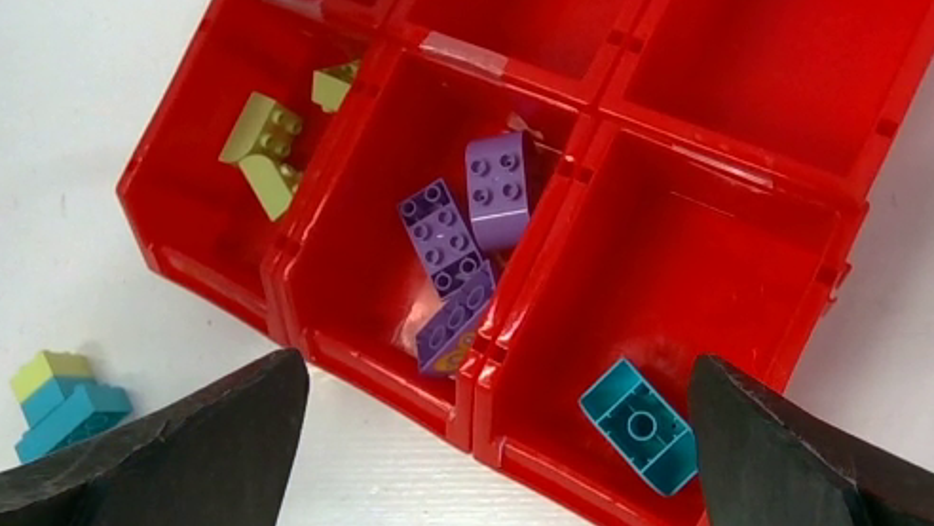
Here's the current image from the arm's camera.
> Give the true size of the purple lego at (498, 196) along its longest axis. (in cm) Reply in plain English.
The true length of the purple lego at (498, 196), not its pixel size, is 6.1cm.
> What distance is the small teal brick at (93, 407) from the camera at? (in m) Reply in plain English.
The camera is separated from the small teal brick at (93, 407) by 0.456m.
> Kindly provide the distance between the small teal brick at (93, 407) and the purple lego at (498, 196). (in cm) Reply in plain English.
The small teal brick at (93, 407) and the purple lego at (498, 196) are 28.8cm apart.
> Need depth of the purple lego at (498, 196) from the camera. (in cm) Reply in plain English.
The distance from the camera to the purple lego at (498, 196) is 38.6cm.
